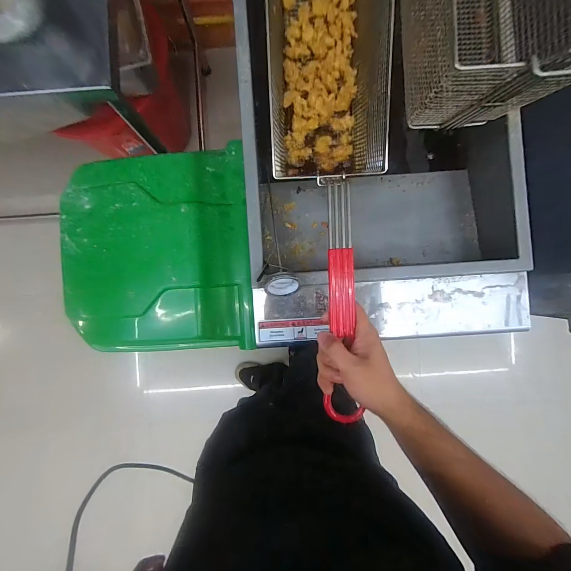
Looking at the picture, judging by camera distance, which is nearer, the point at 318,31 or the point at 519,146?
the point at 519,146

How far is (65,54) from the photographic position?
47.2cm

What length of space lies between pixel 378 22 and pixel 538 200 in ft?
1.226

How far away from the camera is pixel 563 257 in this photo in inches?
18.20

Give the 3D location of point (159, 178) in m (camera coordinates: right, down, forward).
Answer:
(-0.234, -0.199, 0.523)

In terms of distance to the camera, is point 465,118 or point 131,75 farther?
point 131,75

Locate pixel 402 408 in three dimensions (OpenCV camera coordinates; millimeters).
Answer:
(124, 131, 320)

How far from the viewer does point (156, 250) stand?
0.517 m

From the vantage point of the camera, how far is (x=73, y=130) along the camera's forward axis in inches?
30.86

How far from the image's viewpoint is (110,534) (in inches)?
21.58

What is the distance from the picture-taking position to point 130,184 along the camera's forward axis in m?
0.522

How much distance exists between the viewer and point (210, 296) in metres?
0.527

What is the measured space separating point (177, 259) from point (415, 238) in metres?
0.414

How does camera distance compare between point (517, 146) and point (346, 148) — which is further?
point (346, 148)

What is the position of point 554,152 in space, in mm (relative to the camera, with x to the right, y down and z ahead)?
(411, -205, 457)

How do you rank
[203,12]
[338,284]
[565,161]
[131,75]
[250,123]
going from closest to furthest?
[338,284], [250,123], [565,161], [131,75], [203,12]

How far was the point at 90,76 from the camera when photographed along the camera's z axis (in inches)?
19.91

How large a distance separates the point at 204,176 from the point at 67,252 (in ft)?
0.980

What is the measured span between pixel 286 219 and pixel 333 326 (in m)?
0.219

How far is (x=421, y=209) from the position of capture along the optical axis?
19.55 inches

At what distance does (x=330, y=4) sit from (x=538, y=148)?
0.407 m

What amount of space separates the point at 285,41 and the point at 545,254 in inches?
21.92

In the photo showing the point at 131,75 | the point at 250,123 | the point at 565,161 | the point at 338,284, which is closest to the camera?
the point at 338,284
